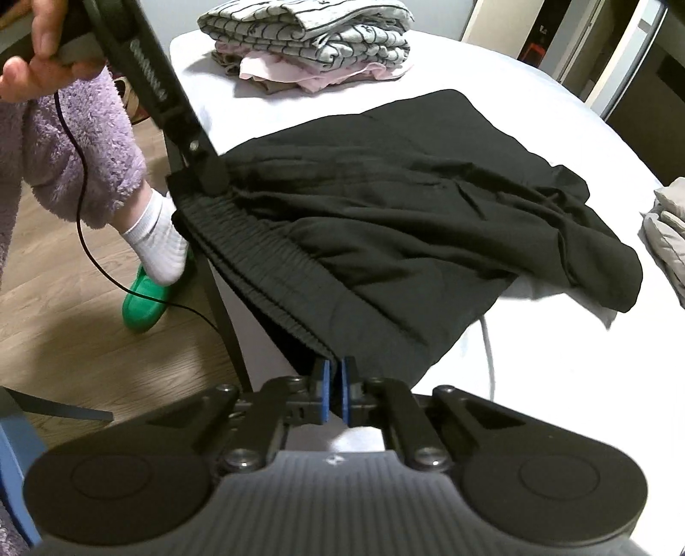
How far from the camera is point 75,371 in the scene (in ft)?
1.802

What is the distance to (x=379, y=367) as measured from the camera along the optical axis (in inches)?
6.01

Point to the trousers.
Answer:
(428, 205)

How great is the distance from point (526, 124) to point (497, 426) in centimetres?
65.0

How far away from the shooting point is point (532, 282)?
26.3 cm

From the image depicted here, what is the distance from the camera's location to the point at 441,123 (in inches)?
14.41

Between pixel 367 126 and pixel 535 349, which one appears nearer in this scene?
pixel 535 349

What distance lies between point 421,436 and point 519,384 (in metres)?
0.191

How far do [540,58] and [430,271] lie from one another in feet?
13.337

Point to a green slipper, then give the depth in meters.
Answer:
(142, 312), 0.607 meters

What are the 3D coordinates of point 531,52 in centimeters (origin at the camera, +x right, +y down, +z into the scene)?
(223.7, -274.5, 244.8)

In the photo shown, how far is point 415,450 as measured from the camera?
5.7 cm

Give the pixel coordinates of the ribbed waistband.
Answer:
(256, 265)

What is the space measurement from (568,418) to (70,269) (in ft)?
3.523

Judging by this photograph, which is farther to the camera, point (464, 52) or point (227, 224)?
point (464, 52)

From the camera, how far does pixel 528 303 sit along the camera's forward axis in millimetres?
248

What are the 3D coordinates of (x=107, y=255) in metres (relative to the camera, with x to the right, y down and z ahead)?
(-0.631, -0.089, 0.707)

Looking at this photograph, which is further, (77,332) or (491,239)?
(77,332)

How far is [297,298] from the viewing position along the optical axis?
165mm

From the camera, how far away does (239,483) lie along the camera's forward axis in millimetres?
48
